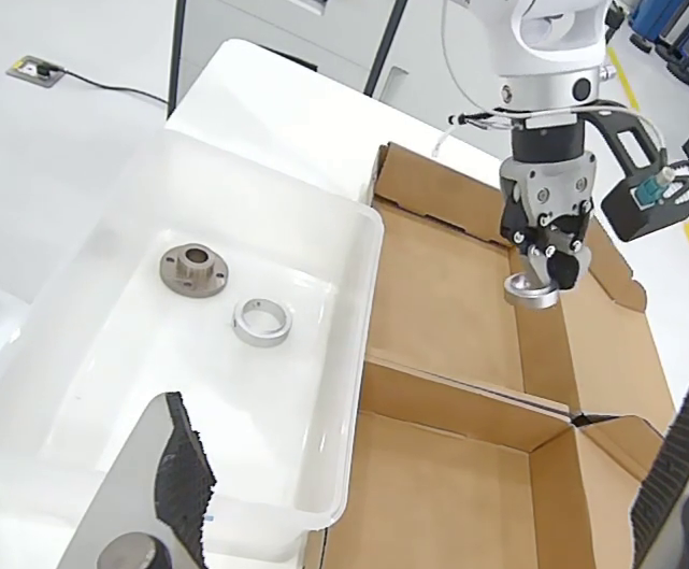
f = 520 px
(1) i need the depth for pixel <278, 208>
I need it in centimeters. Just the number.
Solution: 50.4
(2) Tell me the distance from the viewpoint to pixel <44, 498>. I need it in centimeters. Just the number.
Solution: 34.0
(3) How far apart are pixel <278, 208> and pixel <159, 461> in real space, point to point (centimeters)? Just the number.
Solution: 41.6
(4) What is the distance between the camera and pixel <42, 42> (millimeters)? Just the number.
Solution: 1813
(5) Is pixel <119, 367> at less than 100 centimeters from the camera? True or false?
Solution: True
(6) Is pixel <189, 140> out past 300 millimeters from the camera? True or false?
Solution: True
